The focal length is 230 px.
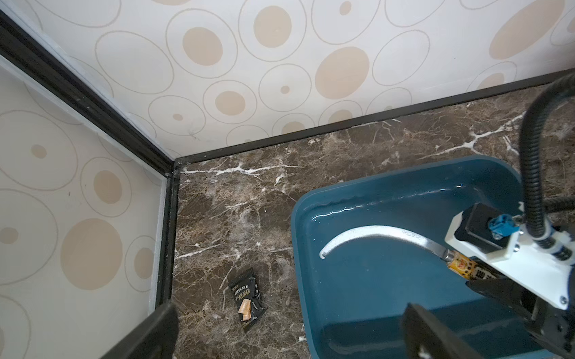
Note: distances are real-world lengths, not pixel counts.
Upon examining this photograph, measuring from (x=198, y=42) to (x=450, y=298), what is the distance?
20.89 inches

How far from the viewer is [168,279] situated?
44.4 cm

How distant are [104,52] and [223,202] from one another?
0.958ft

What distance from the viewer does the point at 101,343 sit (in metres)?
0.348

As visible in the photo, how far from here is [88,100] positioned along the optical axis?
14.91 inches

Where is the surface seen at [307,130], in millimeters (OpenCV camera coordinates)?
(47, -105, 535)

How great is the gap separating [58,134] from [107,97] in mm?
97

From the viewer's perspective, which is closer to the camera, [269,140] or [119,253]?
[119,253]

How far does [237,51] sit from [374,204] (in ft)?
1.113

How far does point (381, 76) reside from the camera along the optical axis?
18.16 inches

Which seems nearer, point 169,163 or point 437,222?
point 437,222

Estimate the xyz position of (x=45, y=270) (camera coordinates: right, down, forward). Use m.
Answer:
(-0.316, 0.111, 0.300)

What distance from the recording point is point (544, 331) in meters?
0.182

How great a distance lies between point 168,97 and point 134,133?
11.1cm

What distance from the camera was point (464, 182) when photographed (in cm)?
39.4

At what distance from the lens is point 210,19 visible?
33.4 centimetres

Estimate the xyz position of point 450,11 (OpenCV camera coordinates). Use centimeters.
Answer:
(26.5, -25.5, 37.4)

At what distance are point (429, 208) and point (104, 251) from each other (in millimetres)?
559

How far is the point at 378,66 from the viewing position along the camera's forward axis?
44.1cm

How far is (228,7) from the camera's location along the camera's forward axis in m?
0.326

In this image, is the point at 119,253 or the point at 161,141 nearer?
the point at 119,253
